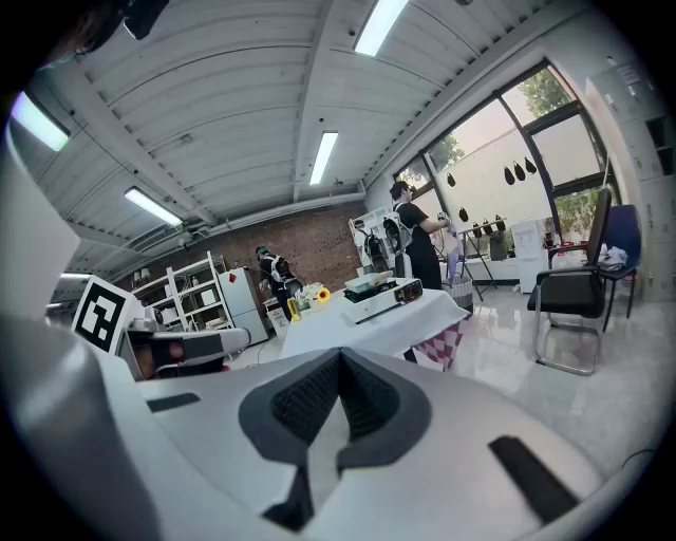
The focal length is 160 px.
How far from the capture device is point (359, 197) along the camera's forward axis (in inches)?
159.17

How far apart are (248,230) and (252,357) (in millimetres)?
2763

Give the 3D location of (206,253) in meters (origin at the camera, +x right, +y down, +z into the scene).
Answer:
(-3.185, -0.436, 3.082)

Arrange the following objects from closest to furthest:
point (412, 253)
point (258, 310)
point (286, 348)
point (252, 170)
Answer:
point (286, 348) → point (412, 253) → point (252, 170) → point (258, 310)

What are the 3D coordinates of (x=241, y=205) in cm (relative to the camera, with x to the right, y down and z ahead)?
(-227.9, -149.6, 311.6)

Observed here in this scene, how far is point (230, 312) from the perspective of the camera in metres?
2.689

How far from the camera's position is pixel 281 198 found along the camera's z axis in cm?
353.6

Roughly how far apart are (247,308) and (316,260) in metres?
1.883

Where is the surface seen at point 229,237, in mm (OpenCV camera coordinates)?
(-2648, -811, 3272)

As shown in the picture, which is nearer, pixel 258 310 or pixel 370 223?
pixel 258 310

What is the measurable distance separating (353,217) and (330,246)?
3.568ft

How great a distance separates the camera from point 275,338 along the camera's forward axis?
3.032 meters

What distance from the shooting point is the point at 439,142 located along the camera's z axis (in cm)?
209.4

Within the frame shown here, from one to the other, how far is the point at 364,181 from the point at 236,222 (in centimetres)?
329.9

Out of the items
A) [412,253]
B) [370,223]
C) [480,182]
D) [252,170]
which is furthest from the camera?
[370,223]

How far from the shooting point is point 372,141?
240.9cm

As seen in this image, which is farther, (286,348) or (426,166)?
(426,166)

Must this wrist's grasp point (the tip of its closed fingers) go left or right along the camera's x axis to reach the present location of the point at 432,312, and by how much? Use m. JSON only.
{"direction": "right", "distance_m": 0.364}

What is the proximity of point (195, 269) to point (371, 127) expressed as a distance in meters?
4.267

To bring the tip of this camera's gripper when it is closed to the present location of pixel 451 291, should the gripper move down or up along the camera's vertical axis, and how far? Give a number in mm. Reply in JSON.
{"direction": "down", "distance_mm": 157}

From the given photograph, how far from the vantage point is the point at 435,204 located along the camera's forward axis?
2.665 metres

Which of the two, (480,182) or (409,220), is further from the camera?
(480,182)

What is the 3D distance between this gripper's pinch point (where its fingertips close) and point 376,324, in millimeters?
493

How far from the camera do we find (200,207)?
2.233m

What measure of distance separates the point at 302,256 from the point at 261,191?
5.644ft

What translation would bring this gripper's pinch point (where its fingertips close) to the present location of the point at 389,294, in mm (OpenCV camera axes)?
(197, 39, 520)

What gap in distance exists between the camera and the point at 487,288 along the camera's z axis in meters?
1.890
